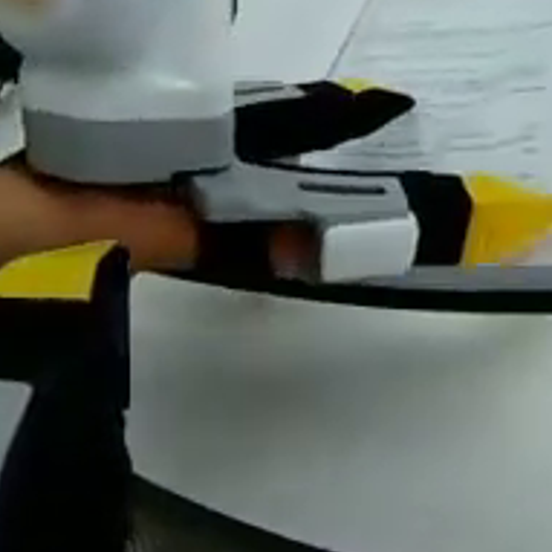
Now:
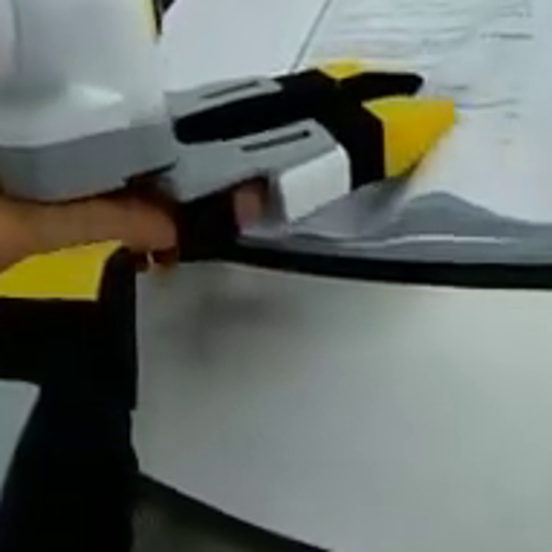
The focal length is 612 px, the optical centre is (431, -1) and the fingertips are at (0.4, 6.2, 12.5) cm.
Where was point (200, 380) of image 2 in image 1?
[209, 392]
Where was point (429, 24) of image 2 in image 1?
[441, 66]
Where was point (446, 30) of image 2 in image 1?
[457, 72]
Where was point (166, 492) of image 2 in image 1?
[170, 499]
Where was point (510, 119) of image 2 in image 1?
[523, 155]
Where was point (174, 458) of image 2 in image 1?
[179, 466]
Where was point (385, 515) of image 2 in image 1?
[393, 517]
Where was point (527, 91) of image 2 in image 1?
[537, 128]
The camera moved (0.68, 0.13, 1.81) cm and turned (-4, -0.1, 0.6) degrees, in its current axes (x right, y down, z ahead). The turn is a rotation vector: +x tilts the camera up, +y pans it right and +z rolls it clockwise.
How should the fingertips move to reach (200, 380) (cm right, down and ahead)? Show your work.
In image 1: (209, 392)
Lens distortion: too large to triangulate
Depth ≈ 20.2 cm
Right of the camera ≈ -9.5 cm
Down from the camera ≈ 15.6 cm
From the fingertips = (right, down, depth) − fingertips = (-9.5, 15.6, 20.2) − (0.4, 6.2, 12.5) = (-9.9, 9.4, 7.7) cm
Would the fingertips close on that exact spot? no
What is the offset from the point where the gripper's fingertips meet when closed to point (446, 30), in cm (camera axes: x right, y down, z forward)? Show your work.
In image 1: (457, 72)
Lens distortion: small
Without the rotation = (457, 72) rotated by (4, 0.1, -0.6) degrees = (458, 29)
Disparity in x = 458 − 446 = 12 px
Pixels from centre = 458 − 431 = 27 px
Depth = (focal length × move right − pixels from centre × move ahead) / disparity = (612 × 0.68 − 27 × 1.81) / 12 = (416.16 − 48.87) / 12 = 367.29 / 12 = 30.6 cm
Right of the camera = (x − centre x) × depth / focal length = (446 − 431) × 30.6 / 612 = 0.8 cm
Down from the camera = (y − centre y) × depth / focal length = (30 − (-1)) × 30.6 / 612 = 1.6 cm
From the fingertips = (right, down, depth) − fingertips = (0.8, 1.6, 30.6) − (0.4, 6.2, 12.5) = (0.4, -4.6, 18.1) cm
Would the fingertips close on that exact spot? no
